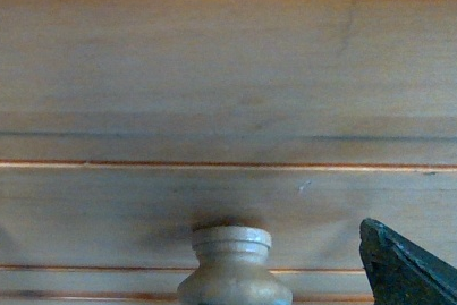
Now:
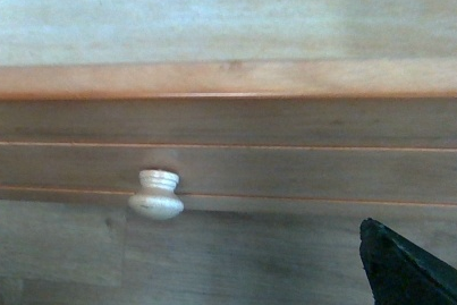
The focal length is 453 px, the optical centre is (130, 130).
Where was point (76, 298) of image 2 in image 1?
out of view
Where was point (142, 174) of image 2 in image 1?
moved
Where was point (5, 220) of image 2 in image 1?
out of view
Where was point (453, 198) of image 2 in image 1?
out of view
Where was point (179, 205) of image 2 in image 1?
moved
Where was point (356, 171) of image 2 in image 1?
out of view
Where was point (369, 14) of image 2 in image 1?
out of view
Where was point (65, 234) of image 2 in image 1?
out of view
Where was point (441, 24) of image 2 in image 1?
out of view
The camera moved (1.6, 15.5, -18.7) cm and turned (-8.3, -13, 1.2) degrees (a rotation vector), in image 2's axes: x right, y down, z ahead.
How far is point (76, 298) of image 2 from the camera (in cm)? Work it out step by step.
Match in image 1: out of view, so can't triangulate
Estimated depth ≈ 52.5 cm
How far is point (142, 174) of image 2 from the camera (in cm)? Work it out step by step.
Match in image 1: it moved, so can't triangulate
Estimated depth ≈ 20.3 cm
